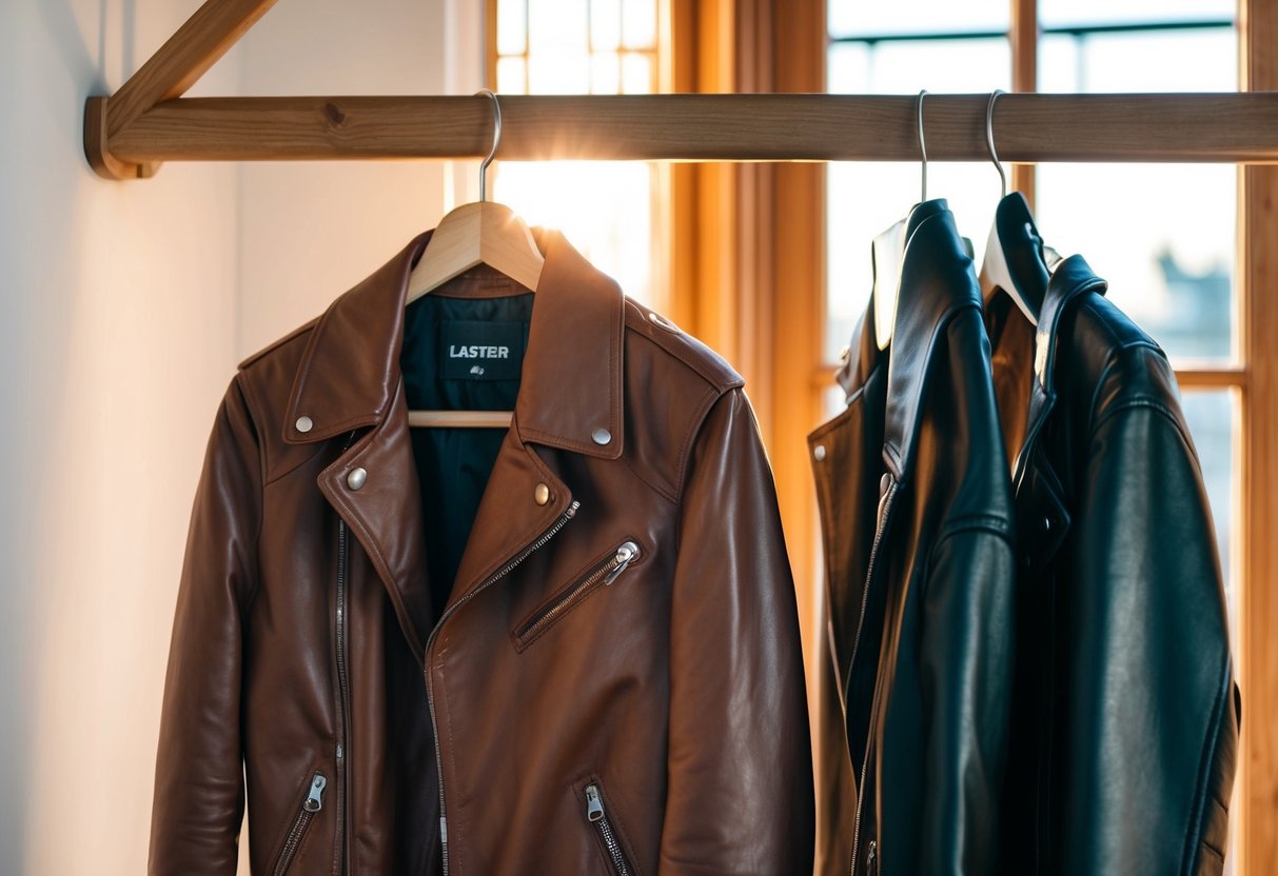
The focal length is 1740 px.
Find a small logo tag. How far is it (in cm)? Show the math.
Position in the image: (480, 350)
Opposite edges: (439, 350), (523, 350)
Size in pixels = 523 − 439 = 84 px
Actual size ≈ 6.4 cm
Depth = focal length × actual size ÷ size in pixels = 1740 × 6.4 ÷ 84 = 132.6 cm
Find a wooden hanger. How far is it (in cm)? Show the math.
Position in the image: (468, 252)
Opposite edges: (453, 425), (496, 96)
Size in pixels = √((496 − 453)² + (425 − 96)²) = 332 px
Actual size ≈ 24.5 cm
Depth = focal length × actual size ÷ size in pixels = 1740 × 24.5 ÷ 332 = 128.4 cm
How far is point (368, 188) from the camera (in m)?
1.61
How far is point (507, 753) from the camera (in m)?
1.22
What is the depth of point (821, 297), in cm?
180.7
